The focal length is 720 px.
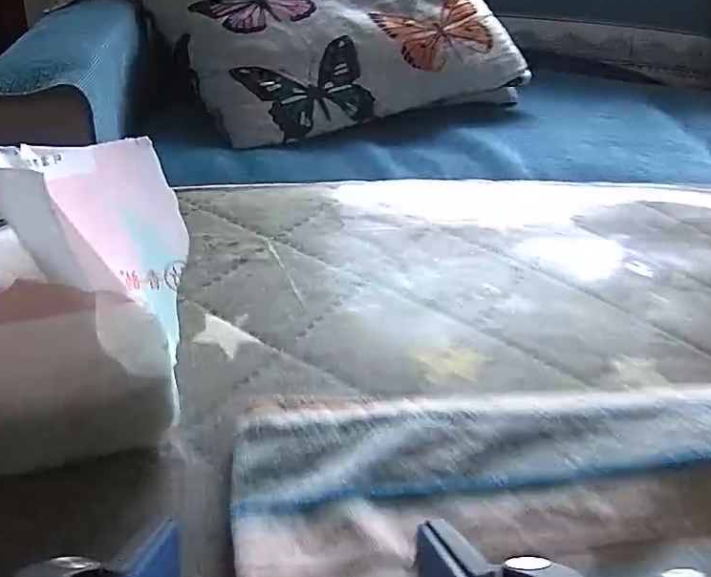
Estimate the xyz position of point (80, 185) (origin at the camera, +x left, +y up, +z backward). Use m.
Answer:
(0.077, 0.030, -0.190)

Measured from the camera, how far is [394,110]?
4.130 ft

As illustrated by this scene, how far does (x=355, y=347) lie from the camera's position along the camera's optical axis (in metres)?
0.266

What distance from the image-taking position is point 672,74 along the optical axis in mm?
1647

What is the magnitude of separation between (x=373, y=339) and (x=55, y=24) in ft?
3.714

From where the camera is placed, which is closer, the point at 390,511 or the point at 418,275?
the point at 390,511

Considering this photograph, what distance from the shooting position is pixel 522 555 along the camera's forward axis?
0.626 feet

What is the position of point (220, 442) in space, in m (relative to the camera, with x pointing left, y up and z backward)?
(0.044, -0.050, -0.225)

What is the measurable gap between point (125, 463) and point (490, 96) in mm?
1237

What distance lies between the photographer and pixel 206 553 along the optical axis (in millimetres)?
190

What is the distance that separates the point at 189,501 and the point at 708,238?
0.963 feet

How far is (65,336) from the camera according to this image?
0.188 m

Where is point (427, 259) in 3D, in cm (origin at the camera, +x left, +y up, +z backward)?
(-3.2, 1.3, -31.5)

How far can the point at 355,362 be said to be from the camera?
0.259 metres

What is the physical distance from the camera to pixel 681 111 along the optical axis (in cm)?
147.8

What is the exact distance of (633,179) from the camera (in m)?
1.162

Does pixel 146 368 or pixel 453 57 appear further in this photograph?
pixel 453 57

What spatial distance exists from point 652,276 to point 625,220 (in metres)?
0.050

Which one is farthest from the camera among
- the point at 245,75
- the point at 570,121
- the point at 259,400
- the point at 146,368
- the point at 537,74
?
the point at 537,74

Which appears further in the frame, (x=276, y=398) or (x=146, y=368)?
(x=276, y=398)

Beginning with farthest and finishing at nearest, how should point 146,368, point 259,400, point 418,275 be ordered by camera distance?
point 418,275
point 259,400
point 146,368

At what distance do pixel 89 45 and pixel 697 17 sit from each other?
145.1cm

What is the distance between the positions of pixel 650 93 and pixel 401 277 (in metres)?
1.497
